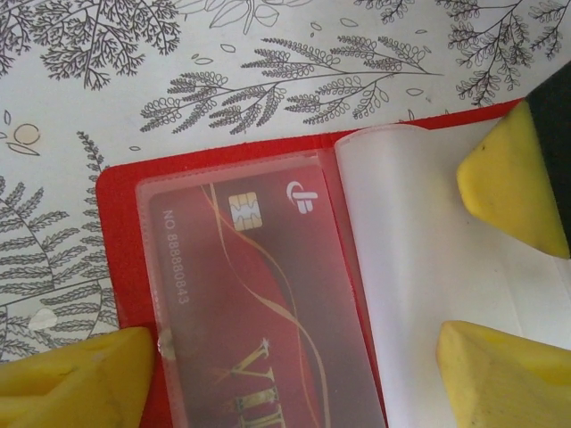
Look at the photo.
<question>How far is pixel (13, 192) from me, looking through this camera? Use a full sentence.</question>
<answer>The estimated depth of pixel (13, 192) from the camera is 105 millimeters.</answer>
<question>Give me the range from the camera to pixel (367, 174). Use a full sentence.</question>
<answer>The distance from the camera to pixel (367, 174) comes out to 112 millimeters.</answer>
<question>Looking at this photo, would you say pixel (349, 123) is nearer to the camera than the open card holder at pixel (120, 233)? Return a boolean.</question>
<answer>false</answer>
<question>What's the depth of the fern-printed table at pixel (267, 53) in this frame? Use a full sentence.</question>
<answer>From the viewpoint of this photo, the fern-printed table at pixel (267, 53) is 126 millimeters away.</answer>
